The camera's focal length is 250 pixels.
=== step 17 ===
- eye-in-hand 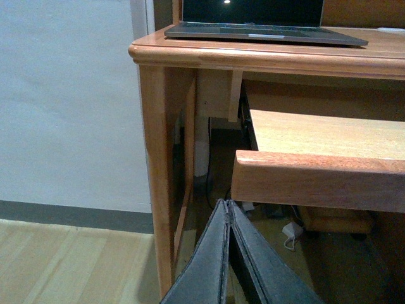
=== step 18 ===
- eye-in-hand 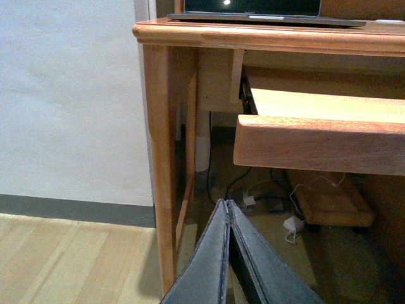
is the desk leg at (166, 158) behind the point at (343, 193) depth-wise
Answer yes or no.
no
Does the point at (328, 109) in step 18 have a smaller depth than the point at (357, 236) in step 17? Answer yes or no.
yes
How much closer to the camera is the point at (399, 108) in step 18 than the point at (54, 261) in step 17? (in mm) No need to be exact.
536 mm
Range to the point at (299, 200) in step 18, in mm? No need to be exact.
about 1070 mm
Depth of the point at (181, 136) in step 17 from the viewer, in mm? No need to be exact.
about 1015 mm
